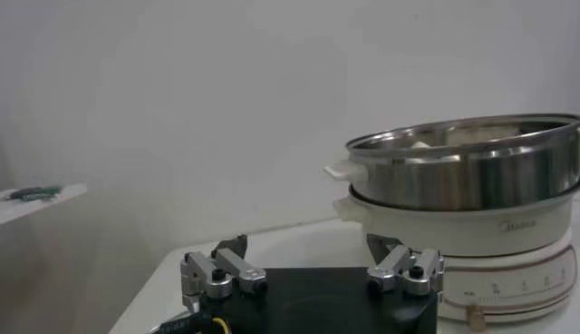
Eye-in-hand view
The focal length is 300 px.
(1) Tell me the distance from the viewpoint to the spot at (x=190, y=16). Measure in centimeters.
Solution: The range from the camera to the spot at (x=190, y=16) is 66.0 centimeters.
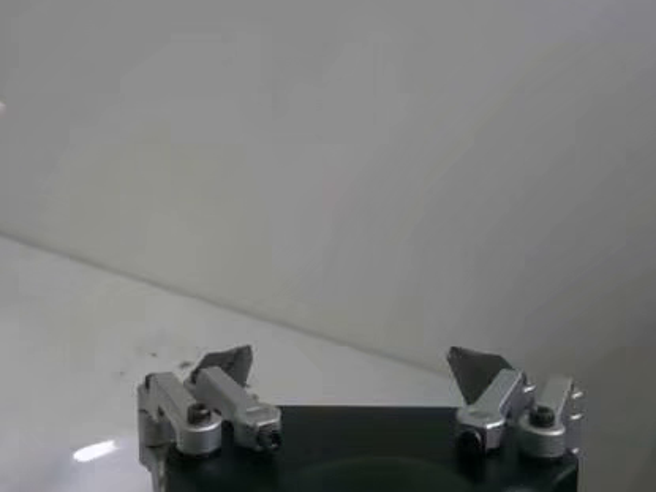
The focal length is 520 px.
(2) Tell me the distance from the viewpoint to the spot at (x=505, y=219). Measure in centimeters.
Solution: The range from the camera to the spot at (x=505, y=219) is 56.3 centimeters.
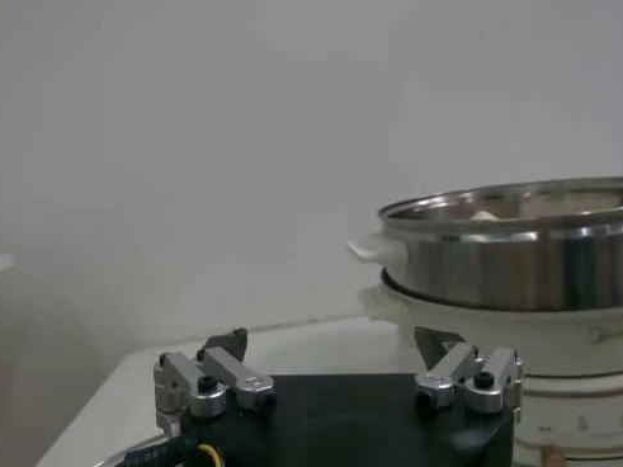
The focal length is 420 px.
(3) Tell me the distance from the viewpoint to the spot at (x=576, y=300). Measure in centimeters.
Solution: The range from the camera to the spot at (x=576, y=300) is 30.3 centimeters.
